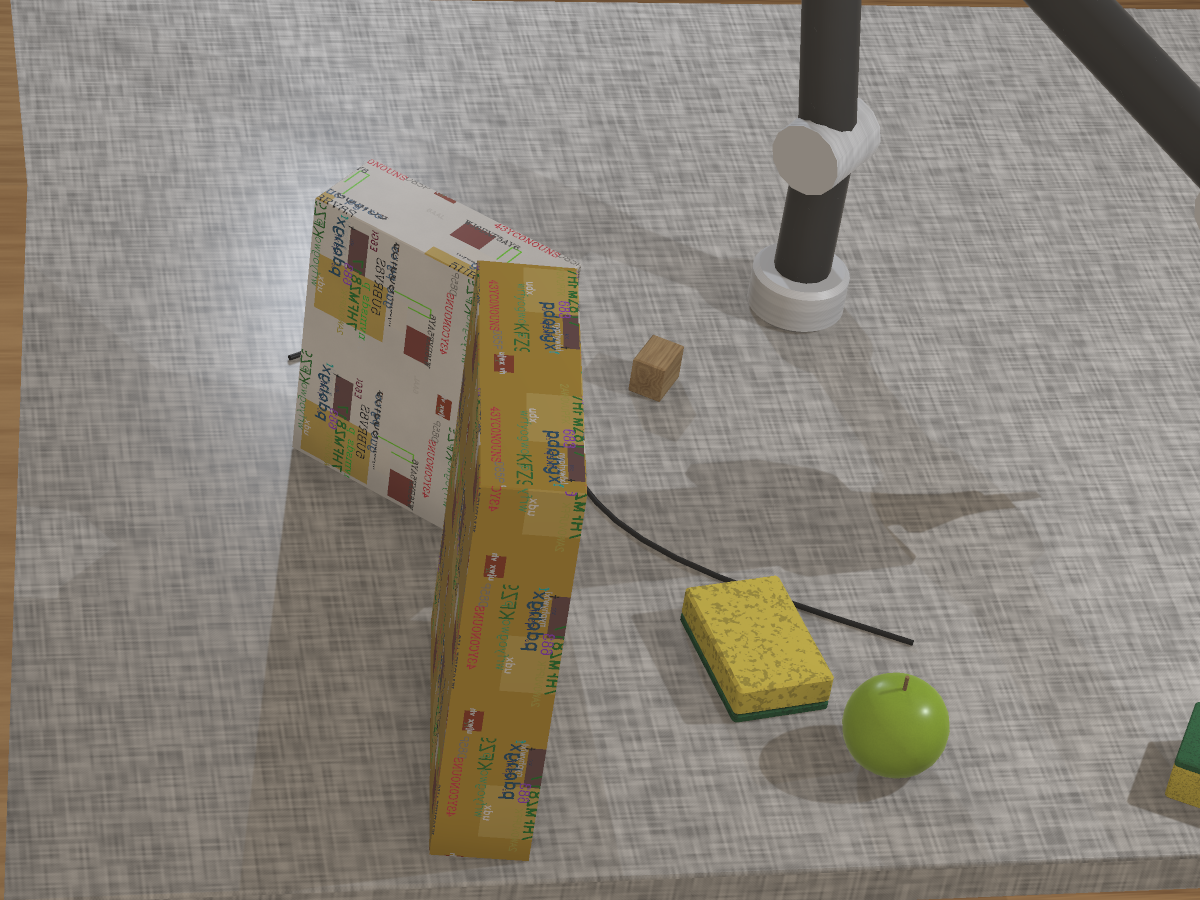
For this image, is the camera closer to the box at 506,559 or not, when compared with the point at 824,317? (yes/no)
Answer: yes
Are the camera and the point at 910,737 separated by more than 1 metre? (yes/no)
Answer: yes
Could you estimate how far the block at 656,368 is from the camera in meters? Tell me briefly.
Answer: 2.46 metres.
